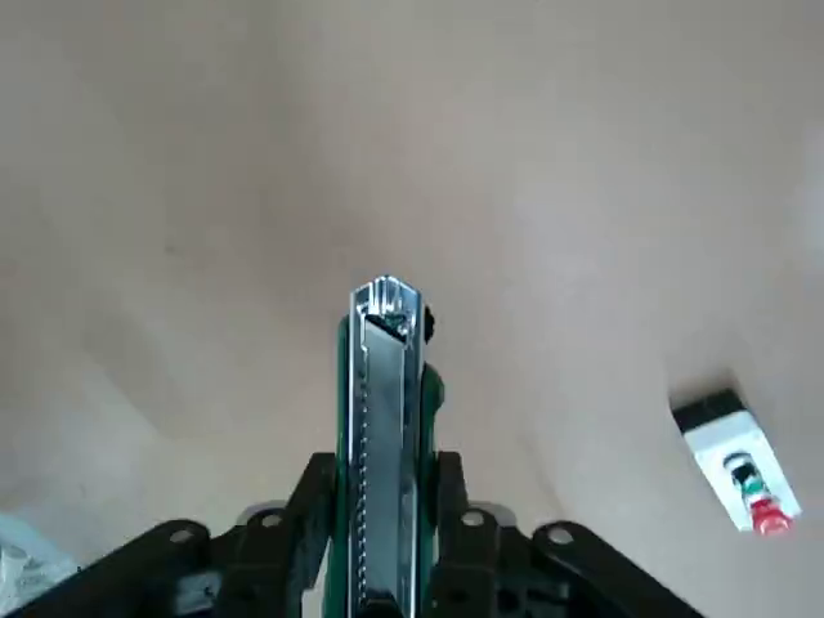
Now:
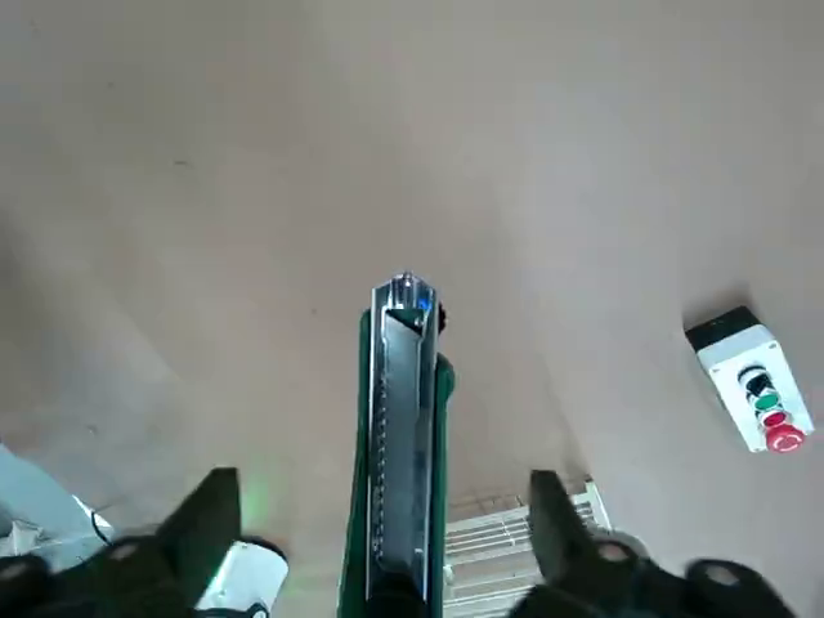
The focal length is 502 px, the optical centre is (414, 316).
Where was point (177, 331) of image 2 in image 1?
[165, 401]
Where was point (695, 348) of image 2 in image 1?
[682, 429]
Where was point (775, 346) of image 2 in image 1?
[760, 435]
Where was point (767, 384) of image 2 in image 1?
[752, 473]
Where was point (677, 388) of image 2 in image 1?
[665, 462]
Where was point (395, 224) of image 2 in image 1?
hidden
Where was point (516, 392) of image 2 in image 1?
[504, 463]
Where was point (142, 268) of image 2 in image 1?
[131, 342]
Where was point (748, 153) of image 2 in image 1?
[731, 250]
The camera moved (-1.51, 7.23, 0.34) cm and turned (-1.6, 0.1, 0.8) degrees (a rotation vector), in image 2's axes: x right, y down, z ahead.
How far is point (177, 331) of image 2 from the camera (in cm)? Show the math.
Match in image 1: (165, 401)
Lens distortion: small
Without the rotation = (165, 401) rotated by (1.6, -0.1, -0.8) degrees = (166, 390)
Disparity in y = 390 - 331 = 59 px
Pixels from centre = 390 - 316 = 74 px
Depth = (focal length · move down - pixels from centre · move ahead) / disparity = (502 · 7.23 - 74 · 0.34) / 59 = (3629.46 - 25.16) / 59 = 3604.3 / 59 = 61.1 cm
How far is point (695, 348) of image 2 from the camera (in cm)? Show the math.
Match in image 1: (682, 429)
Lens distortion: small
Without the rotation = (682, 429) rotated by (1.6, -0.1, -0.8) degrees = (681, 411)
Disparity in y = 411 - 348 = 63 px
Pixels from centre = 411 - 316 = 95 px
Depth = (focal length · move down - pixels from centre · move ahead) / disparity = (502 · 7.23 - 95 · 0.34) / 63 = (3629.46 - 32.3) / 63 = 3597.16 / 63 = 57.1 cm
